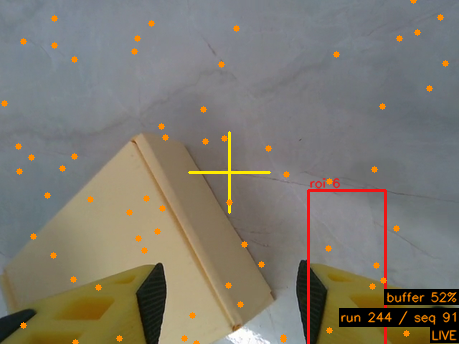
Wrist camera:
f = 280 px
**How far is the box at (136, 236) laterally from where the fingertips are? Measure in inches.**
Seen from the wrist camera, the box at (136, 236) is offset from the fingertips by 1.8 in to the left.

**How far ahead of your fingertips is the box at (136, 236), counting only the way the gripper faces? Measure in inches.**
To be level with the box at (136, 236), the gripper must still advance 1.7 in.

